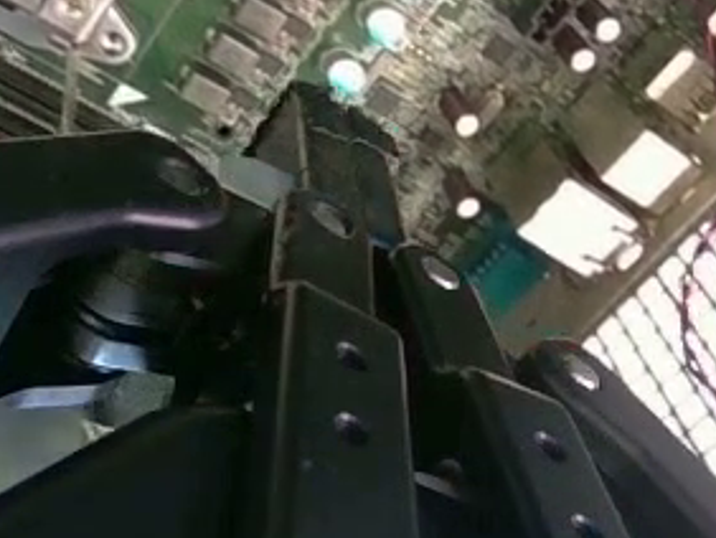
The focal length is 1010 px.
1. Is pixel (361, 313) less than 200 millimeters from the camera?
yep
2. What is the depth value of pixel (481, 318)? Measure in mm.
It's roughly 121 millimeters from the lens.
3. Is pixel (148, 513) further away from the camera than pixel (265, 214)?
nope
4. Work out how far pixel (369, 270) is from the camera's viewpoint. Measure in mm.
116 millimeters or so.
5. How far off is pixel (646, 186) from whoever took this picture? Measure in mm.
221 millimeters or so.
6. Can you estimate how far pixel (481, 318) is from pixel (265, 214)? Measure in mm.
It comes to 28 millimeters.
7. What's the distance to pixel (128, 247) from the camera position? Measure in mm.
The camera is 101 millimeters from pixel (128, 247).
